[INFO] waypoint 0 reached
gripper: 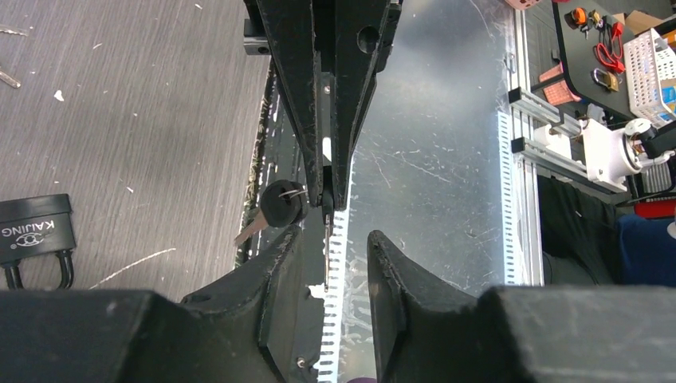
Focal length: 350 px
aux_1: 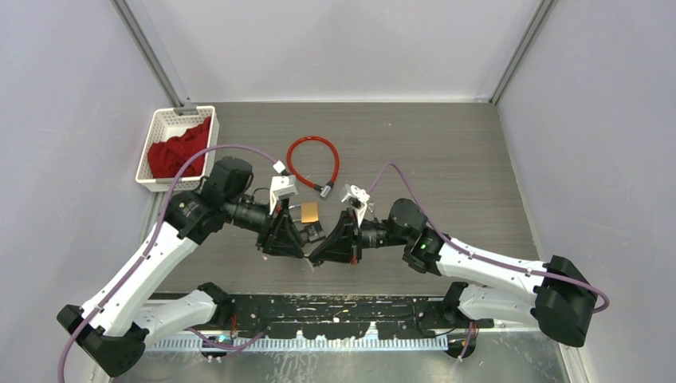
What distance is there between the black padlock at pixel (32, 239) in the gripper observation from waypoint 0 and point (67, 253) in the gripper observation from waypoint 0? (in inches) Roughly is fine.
1
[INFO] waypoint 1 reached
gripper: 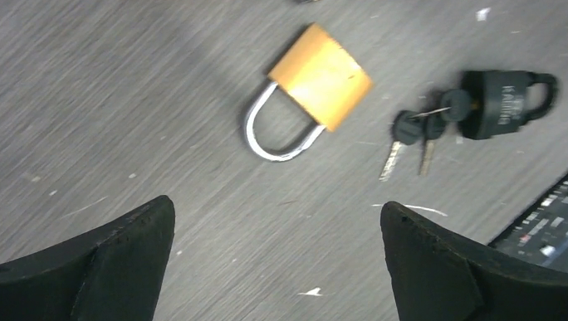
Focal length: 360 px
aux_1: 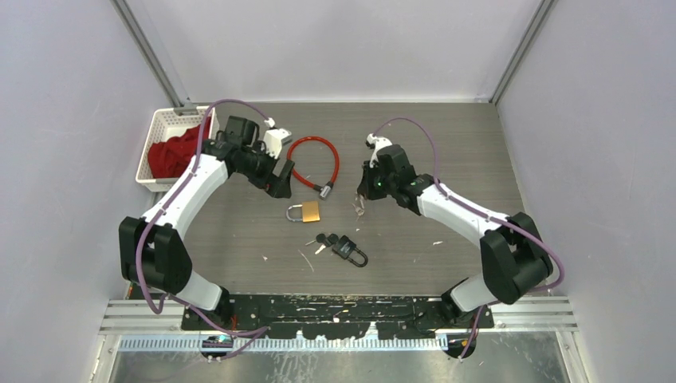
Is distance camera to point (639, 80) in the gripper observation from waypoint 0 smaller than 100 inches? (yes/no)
Yes
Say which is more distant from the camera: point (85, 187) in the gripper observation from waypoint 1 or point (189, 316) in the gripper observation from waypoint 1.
point (189, 316) in the gripper observation from waypoint 1
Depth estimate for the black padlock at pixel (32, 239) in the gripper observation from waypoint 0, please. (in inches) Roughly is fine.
11
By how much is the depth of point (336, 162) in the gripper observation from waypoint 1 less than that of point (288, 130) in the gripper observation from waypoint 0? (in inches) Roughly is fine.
6
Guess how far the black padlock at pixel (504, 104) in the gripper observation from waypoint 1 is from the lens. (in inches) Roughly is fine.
11
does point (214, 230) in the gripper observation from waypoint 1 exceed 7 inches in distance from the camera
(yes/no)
Yes
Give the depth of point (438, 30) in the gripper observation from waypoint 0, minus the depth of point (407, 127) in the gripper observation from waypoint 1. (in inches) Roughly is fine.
14
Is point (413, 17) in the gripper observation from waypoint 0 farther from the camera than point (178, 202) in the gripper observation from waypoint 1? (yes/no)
Yes
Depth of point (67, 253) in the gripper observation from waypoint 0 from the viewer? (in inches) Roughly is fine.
11
